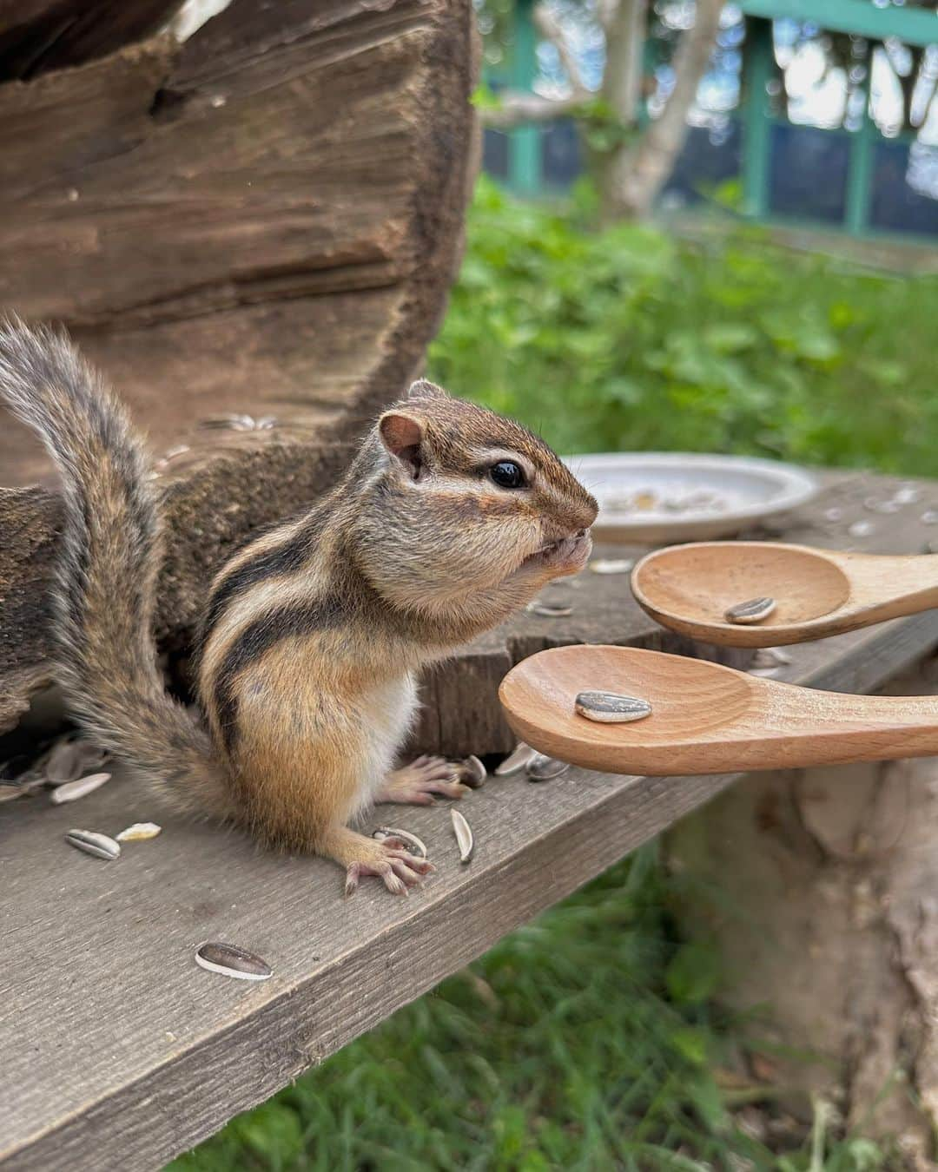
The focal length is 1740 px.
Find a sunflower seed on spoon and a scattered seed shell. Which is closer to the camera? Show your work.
Sunflower seed on spoon: pixel (611, 707), depth ≈ 37.4 cm
Scattered seed shell: pixel (232, 963), depth ≈ 33.6 cm
Comparison: 33.6 < 37.4
Closer: scattered seed shell
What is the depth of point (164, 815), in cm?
39.9
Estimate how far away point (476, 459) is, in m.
0.389
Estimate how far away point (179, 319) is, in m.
0.489
